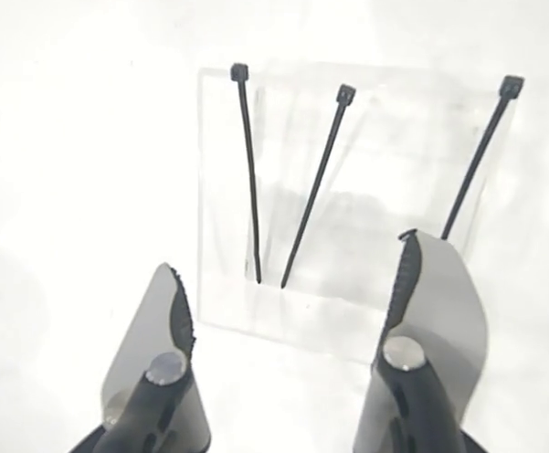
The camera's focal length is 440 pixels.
The range from the camera to the surface at (x=374, y=43) is 0.15 m.
Between the surface at (x=416, y=352) and the surface at (x=24, y=283), the greater distance from the camera belongs to the surface at (x=24, y=283).
The surface at (x=140, y=116) lies at roughly 0.19 m from the camera.
The surface at (x=50, y=363) sits 0.26 m from the camera.
The surface at (x=279, y=294) and the surface at (x=374, y=43) sit about 0.11 m from each other.
The distance between the lens and the surface at (x=279, y=294) is 0.19 m.
